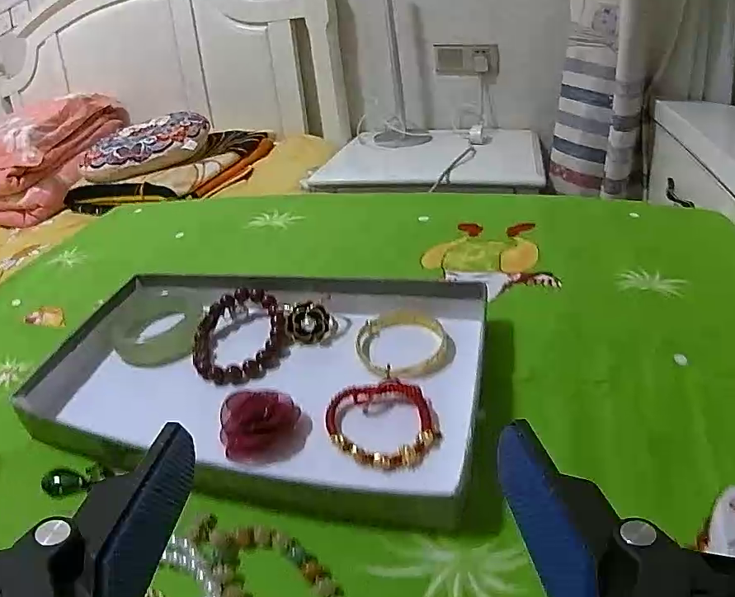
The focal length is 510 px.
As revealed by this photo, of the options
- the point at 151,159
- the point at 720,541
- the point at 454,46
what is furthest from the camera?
the point at 454,46

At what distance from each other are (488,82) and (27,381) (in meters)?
1.307

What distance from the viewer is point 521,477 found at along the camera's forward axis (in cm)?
10.1

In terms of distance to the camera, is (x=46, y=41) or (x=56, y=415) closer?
(x=56, y=415)

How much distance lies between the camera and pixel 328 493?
21.6 cm

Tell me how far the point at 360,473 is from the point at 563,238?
0.996ft

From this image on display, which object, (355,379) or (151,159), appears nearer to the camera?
(355,379)

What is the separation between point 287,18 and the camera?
126.7 cm

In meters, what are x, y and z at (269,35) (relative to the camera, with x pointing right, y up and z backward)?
(-0.277, 0.761, -1.310)

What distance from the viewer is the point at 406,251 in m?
0.455

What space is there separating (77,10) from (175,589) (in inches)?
74.08

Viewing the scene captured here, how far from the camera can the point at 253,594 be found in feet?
0.653

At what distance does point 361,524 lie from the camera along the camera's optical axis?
0.749 ft

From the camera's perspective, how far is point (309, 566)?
207mm

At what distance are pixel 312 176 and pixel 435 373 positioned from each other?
92.1 cm

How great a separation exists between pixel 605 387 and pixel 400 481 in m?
0.139

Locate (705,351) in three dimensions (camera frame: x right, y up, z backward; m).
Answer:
(0.231, -0.035, -0.291)

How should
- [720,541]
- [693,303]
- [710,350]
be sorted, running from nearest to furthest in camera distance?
[720,541] < [710,350] < [693,303]

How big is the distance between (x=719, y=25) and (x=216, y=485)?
976 millimetres

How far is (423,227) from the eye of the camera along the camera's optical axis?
49.1 centimetres

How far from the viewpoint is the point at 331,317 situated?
0.368 metres

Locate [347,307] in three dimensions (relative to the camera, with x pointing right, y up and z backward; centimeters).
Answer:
(-1.4, -0.7, -36.9)

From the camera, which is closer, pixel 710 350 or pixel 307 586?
pixel 307 586
